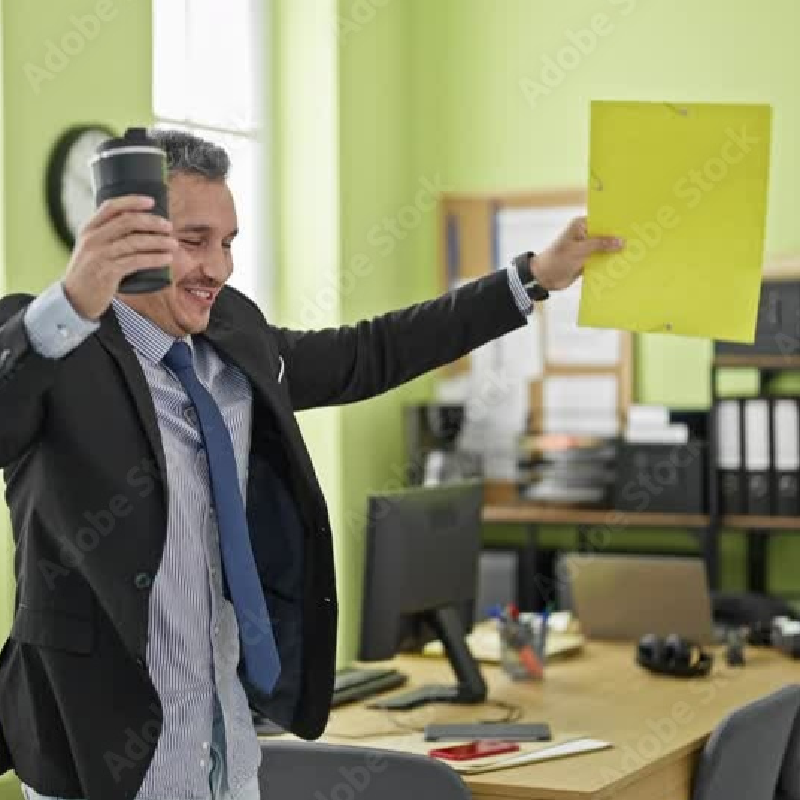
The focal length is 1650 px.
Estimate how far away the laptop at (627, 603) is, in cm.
414.5
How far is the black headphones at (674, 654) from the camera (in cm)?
377.9
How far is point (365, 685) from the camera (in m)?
3.658
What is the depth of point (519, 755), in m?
2.965
